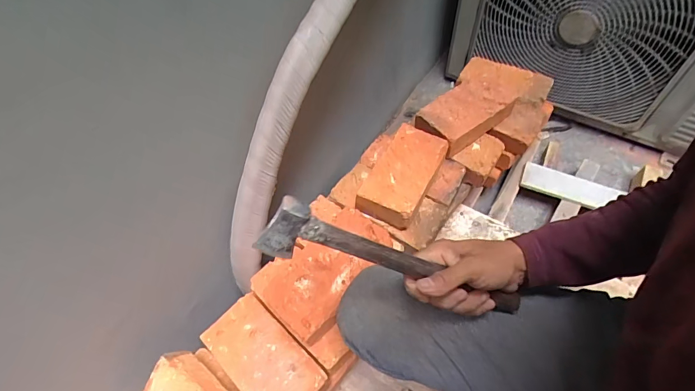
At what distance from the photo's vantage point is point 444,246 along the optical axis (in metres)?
0.423

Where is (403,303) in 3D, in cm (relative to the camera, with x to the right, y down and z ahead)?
(6.7, 12.8, 46.7)

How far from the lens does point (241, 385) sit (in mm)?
558

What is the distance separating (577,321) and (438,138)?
16.13 inches

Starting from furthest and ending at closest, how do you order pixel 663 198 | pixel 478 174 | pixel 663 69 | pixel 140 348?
pixel 663 69, pixel 478 174, pixel 140 348, pixel 663 198

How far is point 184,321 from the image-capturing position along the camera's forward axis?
661mm

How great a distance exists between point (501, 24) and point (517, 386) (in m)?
0.927

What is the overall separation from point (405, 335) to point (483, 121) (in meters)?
0.491

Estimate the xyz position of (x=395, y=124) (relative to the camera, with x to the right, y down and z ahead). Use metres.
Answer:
(0.135, -0.200, 1.115)

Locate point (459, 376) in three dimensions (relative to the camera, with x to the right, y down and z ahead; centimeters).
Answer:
(12.2, 19.8, 43.2)

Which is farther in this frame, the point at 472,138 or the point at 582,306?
the point at 472,138

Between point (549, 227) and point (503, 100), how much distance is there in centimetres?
45.6

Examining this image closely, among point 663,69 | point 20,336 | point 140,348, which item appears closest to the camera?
point 20,336

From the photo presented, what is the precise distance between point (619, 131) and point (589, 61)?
0.236 metres

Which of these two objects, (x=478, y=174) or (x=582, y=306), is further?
(x=478, y=174)

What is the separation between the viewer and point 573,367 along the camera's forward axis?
1.332 ft

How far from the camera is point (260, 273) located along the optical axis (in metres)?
0.635

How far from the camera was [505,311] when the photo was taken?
437 millimetres

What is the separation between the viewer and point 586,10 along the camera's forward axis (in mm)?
871

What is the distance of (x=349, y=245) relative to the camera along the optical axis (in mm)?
387

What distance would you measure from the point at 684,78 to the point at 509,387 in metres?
0.842

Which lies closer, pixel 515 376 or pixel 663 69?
pixel 515 376

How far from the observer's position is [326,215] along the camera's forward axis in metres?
0.700
